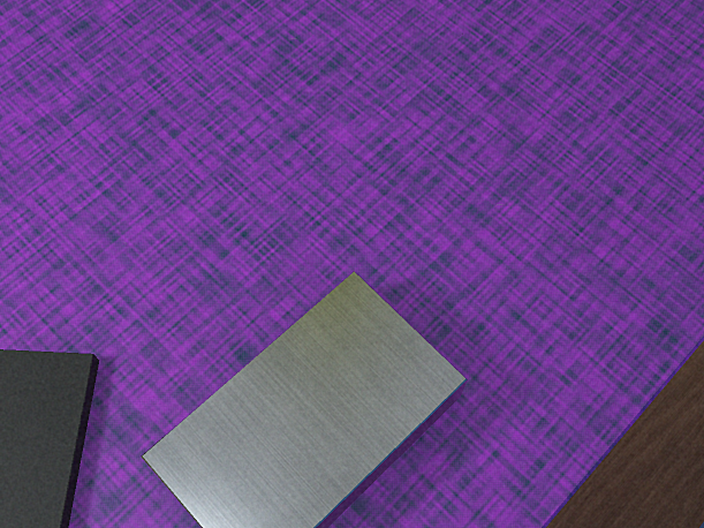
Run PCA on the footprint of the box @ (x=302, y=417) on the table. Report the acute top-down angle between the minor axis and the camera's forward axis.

44°.

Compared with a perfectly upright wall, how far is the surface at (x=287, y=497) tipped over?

90°.

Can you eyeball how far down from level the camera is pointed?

66°.

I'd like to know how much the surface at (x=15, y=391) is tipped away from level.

0°.

